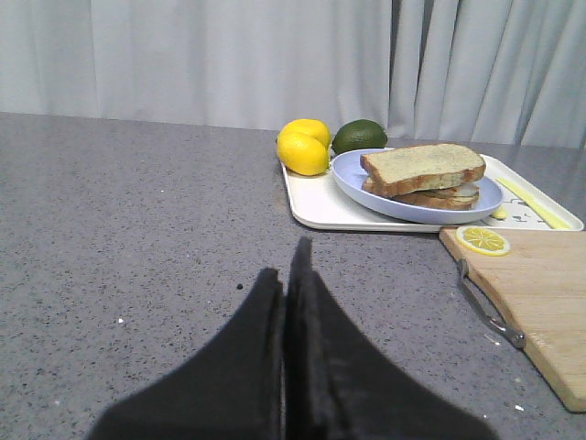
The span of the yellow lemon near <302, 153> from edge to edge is 71 millimeters.
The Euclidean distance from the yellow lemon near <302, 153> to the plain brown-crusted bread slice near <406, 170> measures 145 millimeters.
